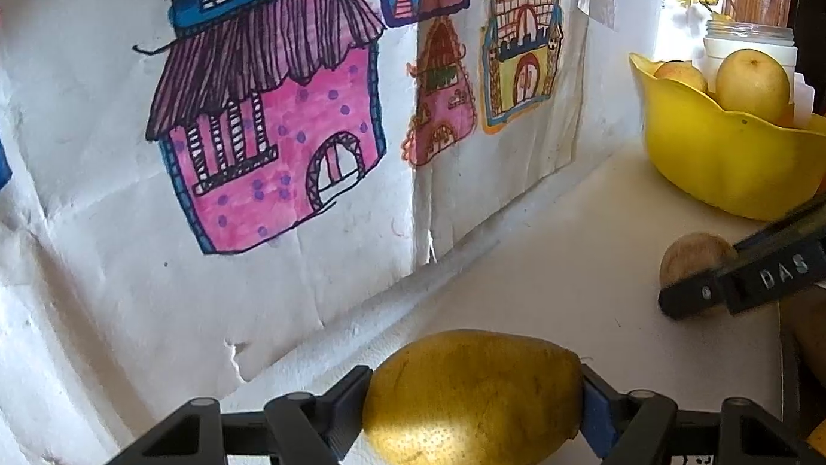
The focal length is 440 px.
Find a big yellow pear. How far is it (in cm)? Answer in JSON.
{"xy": [475, 408], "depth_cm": 11.8}
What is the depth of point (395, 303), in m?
0.204
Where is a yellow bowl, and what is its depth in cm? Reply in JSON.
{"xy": [728, 152], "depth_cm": 27.6}
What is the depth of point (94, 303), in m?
0.084
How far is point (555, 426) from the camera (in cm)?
12.2
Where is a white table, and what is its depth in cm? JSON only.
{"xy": [525, 273], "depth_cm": 25.3}
